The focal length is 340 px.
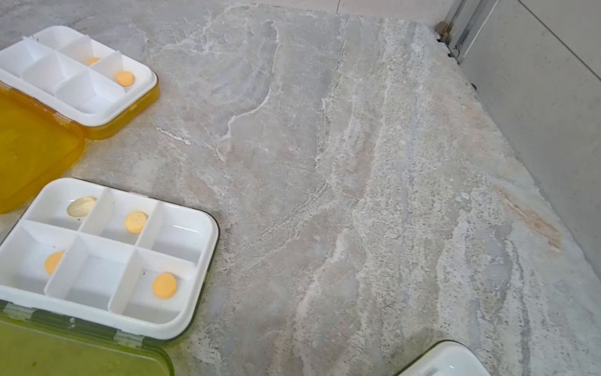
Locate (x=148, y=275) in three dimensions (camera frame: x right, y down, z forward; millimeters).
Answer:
(-81, 43, 169)

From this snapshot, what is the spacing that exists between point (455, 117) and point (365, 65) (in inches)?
3.84

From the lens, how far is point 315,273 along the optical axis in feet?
0.632

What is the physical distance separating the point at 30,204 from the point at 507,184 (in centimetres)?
32.6

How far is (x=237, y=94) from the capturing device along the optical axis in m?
0.280

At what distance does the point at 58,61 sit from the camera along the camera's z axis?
238 mm

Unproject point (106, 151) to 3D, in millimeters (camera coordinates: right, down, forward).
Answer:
(-129, -22, 217)

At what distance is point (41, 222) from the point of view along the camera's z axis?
0.162m

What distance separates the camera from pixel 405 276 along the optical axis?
0.205 meters

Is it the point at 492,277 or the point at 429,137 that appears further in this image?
the point at 429,137

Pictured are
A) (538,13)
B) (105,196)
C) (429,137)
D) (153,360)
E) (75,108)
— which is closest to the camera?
(153,360)

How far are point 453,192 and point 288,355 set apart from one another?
0.569 ft

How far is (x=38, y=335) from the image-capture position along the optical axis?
141 mm

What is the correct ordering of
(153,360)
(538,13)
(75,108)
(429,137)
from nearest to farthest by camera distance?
1. (153,360)
2. (75,108)
3. (429,137)
4. (538,13)

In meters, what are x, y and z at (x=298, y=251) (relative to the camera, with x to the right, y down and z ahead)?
(-0.002, 0.036, 0.199)

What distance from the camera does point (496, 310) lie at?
0.675 ft

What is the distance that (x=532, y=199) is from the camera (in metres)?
0.276

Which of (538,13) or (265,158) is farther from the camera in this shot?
(538,13)

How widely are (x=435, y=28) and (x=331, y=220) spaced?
32.9 centimetres

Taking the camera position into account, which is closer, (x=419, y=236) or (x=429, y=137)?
(x=419, y=236)

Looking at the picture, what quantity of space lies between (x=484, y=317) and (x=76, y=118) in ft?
0.910

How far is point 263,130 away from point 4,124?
0.556 ft

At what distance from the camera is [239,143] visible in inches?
9.62
